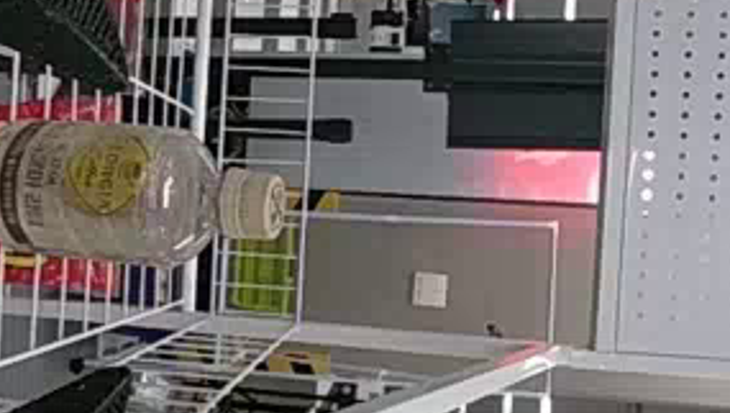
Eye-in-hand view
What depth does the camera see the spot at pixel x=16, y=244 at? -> Somewhere near 24.2 cm.
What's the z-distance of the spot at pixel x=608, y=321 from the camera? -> Roughly 44.3 cm from the viewpoint.
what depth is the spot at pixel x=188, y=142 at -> The spot at pixel x=188, y=142 sits about 24.5 cm away.
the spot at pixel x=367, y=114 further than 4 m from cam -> no
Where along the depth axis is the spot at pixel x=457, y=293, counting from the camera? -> Maybe 205.9 cm.
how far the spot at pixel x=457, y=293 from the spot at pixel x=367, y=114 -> Approximately 76.1 cm.
